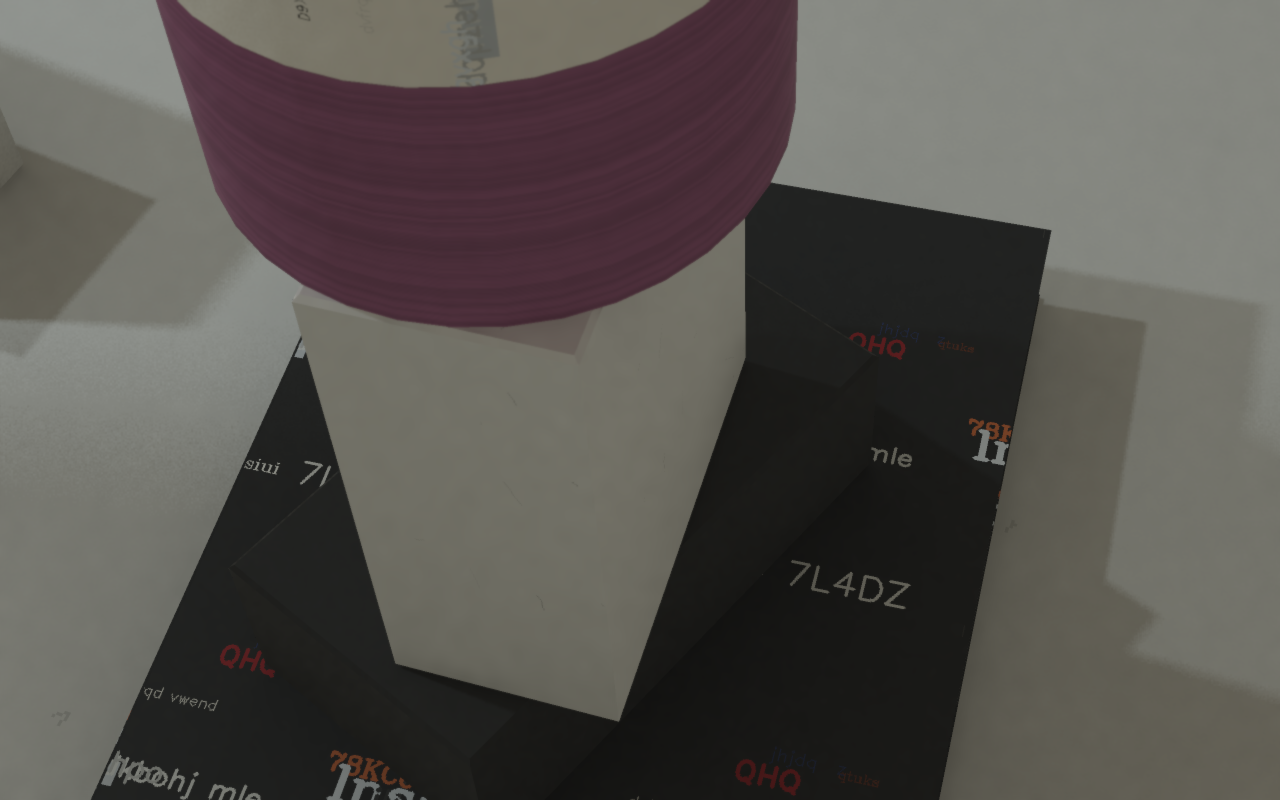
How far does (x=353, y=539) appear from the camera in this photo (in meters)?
0.336

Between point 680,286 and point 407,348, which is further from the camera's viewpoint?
point 680,286

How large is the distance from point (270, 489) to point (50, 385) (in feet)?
0.233

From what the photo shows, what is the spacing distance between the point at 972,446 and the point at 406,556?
0.429 ft

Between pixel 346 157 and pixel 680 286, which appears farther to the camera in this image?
pixel 680 286

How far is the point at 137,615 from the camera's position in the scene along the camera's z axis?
0.394m

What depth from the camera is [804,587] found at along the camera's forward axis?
36.6cm

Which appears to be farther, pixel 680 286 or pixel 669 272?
pixel 680 286

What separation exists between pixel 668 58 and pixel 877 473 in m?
0.172

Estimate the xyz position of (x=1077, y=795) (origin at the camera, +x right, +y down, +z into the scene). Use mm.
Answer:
(77, 69, 364)

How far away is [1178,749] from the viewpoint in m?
0.368

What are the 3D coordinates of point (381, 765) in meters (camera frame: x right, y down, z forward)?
(-0.043, 0.061, 0.349)

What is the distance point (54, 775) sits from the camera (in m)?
0.375

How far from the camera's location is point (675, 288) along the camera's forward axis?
0.934 ft

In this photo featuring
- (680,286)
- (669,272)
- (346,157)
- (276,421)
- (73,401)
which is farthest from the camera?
(73,401)

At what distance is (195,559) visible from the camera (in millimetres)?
400

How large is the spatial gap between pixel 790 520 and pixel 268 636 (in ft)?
0.301

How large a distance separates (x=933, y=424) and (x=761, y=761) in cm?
7.6

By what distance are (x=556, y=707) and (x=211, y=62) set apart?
5.36 inches

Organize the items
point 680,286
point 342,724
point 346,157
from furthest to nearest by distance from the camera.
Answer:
point 342,724
point 680,286
point 346,157

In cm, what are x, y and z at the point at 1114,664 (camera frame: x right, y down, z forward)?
(8.6, 4.8, 37.9)

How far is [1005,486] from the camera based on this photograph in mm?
402

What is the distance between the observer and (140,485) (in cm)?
41.1
